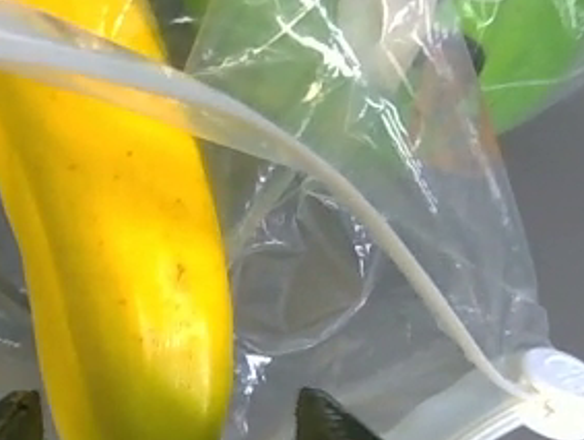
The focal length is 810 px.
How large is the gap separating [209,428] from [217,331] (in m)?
0.017

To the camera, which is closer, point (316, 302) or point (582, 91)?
point (316, 302)

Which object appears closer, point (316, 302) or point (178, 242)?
point (178, 242)

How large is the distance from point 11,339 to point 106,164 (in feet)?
0.294

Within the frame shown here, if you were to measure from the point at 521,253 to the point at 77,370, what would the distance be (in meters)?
0.136

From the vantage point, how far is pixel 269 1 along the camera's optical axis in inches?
5.24

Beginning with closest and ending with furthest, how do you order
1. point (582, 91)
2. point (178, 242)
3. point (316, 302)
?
point (178, 242)
point (316, 302)
point (582, 91)

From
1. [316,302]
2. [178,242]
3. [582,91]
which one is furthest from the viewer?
[582,91]

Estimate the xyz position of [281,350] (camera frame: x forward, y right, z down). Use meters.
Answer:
(0.208, -0.003, 0.034)

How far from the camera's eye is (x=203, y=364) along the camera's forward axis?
13.2 centimetres

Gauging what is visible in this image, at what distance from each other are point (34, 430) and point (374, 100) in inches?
3.19

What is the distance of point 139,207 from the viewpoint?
12.9 cm

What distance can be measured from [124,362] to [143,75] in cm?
4.6

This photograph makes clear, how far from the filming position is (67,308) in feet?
0.431

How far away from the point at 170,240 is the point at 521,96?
69mm

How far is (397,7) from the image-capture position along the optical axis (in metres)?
0.133

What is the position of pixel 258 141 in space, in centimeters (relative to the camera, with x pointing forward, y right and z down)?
(13.2, -0.6, -1.2)

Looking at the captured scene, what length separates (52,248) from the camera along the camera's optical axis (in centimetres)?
13.2

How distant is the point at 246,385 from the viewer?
0.681 ft

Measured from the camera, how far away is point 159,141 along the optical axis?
132mm

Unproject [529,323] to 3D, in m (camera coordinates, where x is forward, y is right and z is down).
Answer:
(0.227, 0.063, 0.028)

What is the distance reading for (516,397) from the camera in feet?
0.483
